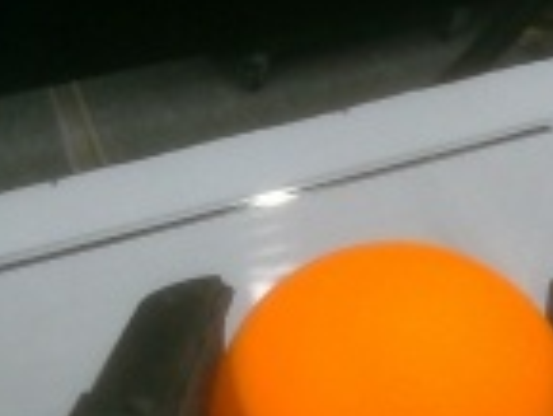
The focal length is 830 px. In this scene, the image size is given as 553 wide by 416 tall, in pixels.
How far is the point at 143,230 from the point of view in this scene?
21.2cm

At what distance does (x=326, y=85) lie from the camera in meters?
1.462

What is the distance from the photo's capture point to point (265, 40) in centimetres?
143.4

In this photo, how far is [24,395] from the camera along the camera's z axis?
23.7 cm

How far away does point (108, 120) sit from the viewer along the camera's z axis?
1.390 meters

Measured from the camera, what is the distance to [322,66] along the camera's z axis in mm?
1501

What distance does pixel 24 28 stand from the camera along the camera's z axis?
1.275 meters

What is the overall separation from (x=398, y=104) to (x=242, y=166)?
0.078 meters

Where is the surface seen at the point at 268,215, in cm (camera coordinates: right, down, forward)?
(-0.2, 0.2, 22.2)

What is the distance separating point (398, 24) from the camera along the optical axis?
1.488m

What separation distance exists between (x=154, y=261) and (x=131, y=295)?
0.013 m

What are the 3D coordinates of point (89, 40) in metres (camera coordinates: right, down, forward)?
(-0.287, -0.257, 1.325)

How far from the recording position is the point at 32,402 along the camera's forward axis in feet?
0.791

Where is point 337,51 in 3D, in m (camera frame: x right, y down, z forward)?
(0.112, -0.279, 1.529)
